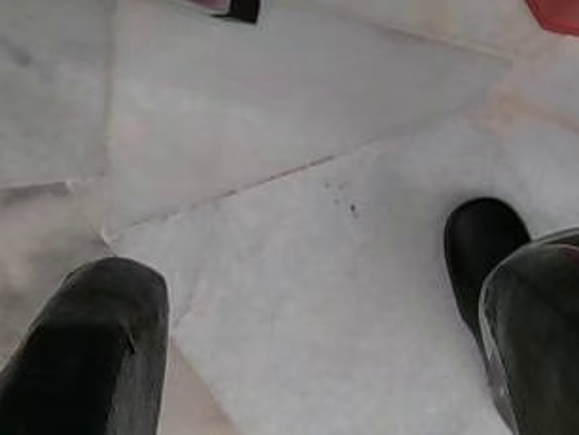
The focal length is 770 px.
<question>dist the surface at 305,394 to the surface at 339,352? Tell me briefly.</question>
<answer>Around 47 mm, point to point.</answer>
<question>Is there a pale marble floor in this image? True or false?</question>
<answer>True</answer>
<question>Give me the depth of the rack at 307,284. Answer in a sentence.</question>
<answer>I don't see a rack.</answer>
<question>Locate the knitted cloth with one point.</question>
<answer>I'd need a view that shows the knitted cloth, and this one doesn't.</answer>
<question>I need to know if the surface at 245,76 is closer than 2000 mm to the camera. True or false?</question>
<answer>True</answer>
